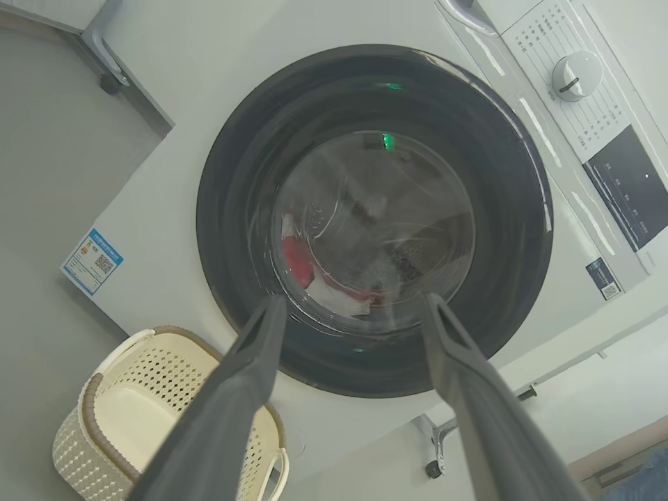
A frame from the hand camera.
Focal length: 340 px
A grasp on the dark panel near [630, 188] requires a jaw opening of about 67 mm.
